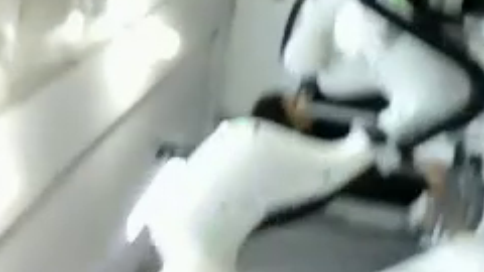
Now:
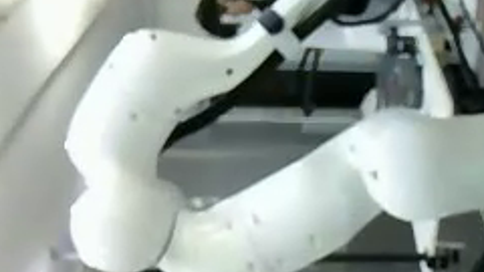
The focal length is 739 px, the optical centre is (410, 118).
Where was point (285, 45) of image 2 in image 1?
[386, 159]
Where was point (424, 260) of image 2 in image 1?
out of view
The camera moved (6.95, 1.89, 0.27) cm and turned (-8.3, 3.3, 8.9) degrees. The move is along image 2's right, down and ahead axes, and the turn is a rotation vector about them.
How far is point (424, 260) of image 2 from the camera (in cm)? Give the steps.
In image 1: out of view, so can't triangulate
Depth by eye ≈ 218.8 cm
